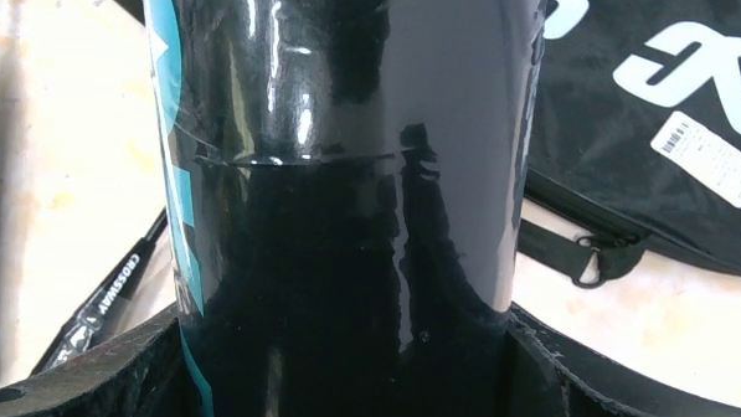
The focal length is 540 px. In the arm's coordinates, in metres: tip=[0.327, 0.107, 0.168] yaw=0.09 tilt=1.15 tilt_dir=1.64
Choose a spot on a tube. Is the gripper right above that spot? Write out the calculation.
Tube: at (345, 30)
Going straight down, the gripper lands at: (348, 294)
Gap right in the image ≈ -0.005 m
Gap up in the image ≈ 0.020 m
Image right, in the arm's axes = (cos(yaw), sin(yaw)) = (cos(0.09), sin(0.09)) = (0.996, 0.090)
Image up, in the arm's axes = (-sin(yaw), cos(yaw)) = (-0.090, 0.996)
Move = gap right × image right + gap up × image up = -0.005 × (0.996, 0.090) + 0.020 × (-0.090, 0.996) = (-0.007, 0.019) m
Target = tip + move = (0.327, 0.107) + (-0.007, 0.019) = (0.320, 0.126) m
Length of the move = √((-0.007)² + 0.019²) = 0.02025 m
Lined up (within 0.02 m)? 0.02025 ≥ 0.02, so no
